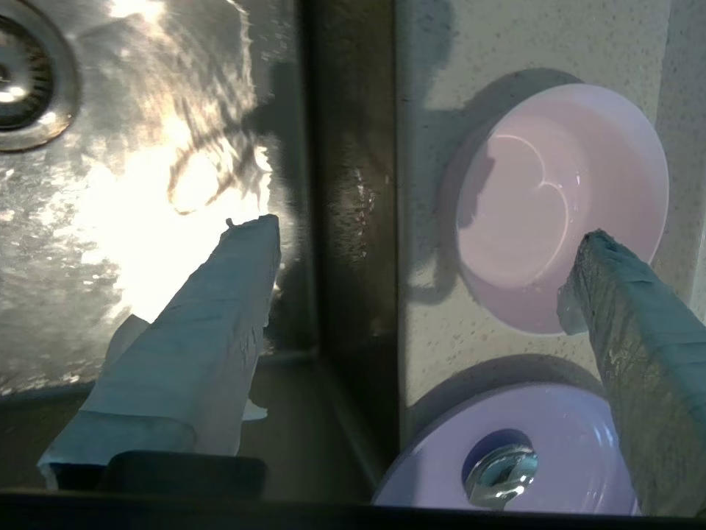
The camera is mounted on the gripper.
The distance from the camera to the plate at [557, 448] is 303 mm.
The spot at [444, 461] sits 280 mm from the camera.
The distance between the lens and the spot at [619, 497] is 315 mm.
Between the spot at [159, 131] and the spot at [657, 178], the lens is nearest to the spot at [657, 178].
The front-to-back separation from the spot at [329, 476] back to the spot at [145, 95] is 75 mm.
The camera is separated from the spot at [115, 330] by 442 mm.
